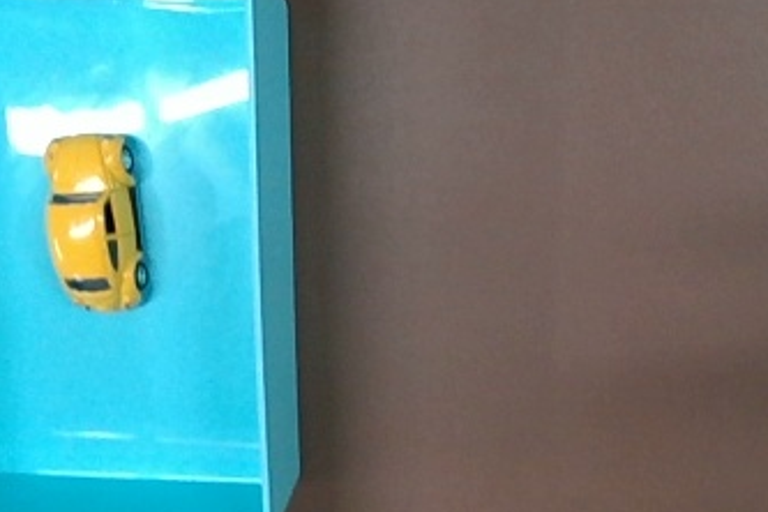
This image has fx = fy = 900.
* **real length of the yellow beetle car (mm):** 100
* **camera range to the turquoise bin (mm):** 581
